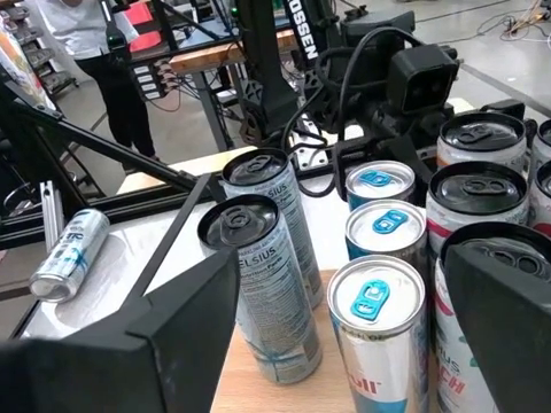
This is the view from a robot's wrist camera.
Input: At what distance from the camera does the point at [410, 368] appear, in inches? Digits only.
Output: 7.8
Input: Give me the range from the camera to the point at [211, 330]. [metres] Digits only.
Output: 0.083
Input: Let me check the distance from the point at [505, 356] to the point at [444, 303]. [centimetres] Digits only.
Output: 10.4
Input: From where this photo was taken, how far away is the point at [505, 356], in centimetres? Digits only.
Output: 7.7
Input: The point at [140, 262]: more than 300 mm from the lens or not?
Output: yes
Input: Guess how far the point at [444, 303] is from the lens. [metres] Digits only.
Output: 0.175
